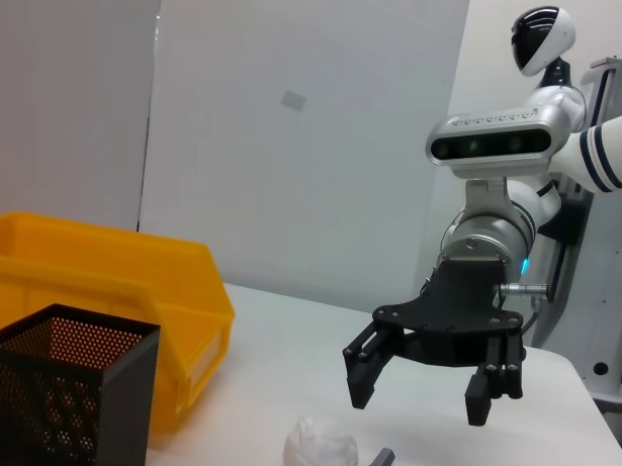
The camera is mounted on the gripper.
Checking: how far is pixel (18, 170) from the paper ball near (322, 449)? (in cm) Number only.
45.5
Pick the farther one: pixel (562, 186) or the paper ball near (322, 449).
pixel (562, 186)
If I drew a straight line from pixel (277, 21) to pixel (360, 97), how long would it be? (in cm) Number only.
14.5
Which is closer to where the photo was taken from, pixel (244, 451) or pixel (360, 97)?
pixel (244, 451)
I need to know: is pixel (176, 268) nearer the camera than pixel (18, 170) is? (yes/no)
yes
